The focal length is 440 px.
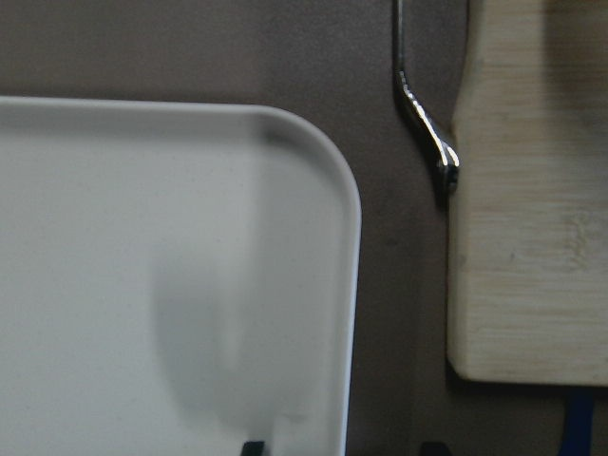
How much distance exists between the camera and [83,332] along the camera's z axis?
6.36 inches

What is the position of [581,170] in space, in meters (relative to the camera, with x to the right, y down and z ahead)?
(0.079, -0.016, 0.125)

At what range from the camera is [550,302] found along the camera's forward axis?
12.8 centimetres

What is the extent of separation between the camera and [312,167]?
149 millimetres

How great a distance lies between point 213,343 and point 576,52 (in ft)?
0.48

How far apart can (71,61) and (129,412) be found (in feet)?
0.42

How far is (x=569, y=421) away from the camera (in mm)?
143

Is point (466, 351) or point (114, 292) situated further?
point (114, 292)

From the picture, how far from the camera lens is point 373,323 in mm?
150

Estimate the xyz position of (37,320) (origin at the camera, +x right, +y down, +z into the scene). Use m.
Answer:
(-0.100, 0.035, 0.163)

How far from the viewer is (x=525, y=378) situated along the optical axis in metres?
0.13

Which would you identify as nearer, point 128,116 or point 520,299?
point 520,299

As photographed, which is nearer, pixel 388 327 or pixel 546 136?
pixel 546 136

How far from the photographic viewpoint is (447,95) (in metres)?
0.14

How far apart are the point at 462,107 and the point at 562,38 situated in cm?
3.2

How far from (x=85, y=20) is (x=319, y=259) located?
0.391 ft

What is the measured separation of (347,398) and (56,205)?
0.408 ft

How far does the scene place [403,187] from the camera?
5.75 inches

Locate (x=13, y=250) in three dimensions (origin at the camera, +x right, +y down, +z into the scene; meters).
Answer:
(-0.109, 0.009, 0.163)

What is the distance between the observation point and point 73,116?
6.22 inches

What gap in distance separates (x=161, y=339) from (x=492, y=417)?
4.62 inches
